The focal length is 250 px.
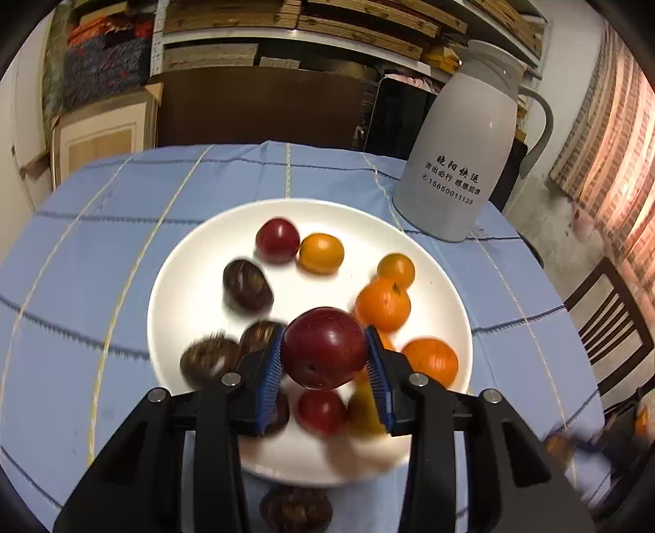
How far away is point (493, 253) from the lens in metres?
0.345

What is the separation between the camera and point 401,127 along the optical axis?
0.928m

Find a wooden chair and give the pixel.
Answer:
(605, 320)

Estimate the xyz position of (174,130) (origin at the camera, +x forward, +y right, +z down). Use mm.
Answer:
(766, -602, -557)

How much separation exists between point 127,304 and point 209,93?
3.050 feet

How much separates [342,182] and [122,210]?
33.4 cm

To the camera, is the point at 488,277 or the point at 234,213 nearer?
the point at 234,213

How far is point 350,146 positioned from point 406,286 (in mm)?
957

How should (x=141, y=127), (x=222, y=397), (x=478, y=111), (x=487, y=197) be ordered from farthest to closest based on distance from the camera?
1. (x=141, y=127)
2. (x=487, y=197)
3. (x=478, y=111)
4. (x=222, y=397)

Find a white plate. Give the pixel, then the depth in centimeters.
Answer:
(192, 262), 18.9 centimeters

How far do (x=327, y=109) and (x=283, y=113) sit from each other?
180 millimetres

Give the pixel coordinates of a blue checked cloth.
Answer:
[102,287]

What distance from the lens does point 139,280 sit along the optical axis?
0.192 meters

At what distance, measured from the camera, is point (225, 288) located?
0.171 m

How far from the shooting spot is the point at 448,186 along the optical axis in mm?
288

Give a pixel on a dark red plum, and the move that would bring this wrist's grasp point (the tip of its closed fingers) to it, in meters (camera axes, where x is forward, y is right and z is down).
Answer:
(324, 348), offset (-0.032, 0.000, -0.003)

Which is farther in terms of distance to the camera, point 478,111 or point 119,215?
point 119,215

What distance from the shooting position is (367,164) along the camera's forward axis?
459mm

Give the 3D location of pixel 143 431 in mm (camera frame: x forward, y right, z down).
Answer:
(50, -55, 49)

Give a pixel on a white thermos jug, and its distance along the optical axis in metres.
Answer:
[467,163], 0.259 metres

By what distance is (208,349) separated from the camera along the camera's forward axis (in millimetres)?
129

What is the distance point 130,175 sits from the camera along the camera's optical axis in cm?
30.6
